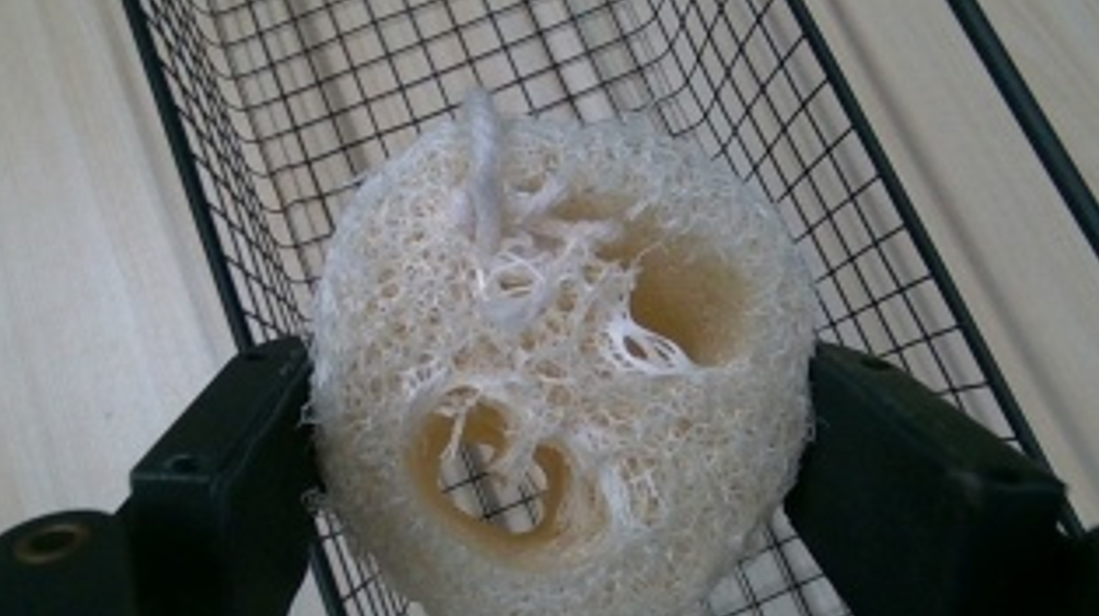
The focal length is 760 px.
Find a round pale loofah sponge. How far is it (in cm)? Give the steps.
Position in the image: (565, 302)
Edges: (316, 339), (806, 424)
Span in the image = sqrt((806 - 316)**2 + (424 - 339)**2) = 497 px
Physical span ~ 5.0 cm
Depth = focal length * physical span / span in the image = 760 * 5.0 / 497 = 7.6 cm
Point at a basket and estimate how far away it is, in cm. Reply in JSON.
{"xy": [323, 22], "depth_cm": 26.5}
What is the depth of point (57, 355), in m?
0.247
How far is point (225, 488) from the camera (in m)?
0.066
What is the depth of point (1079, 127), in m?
0.248
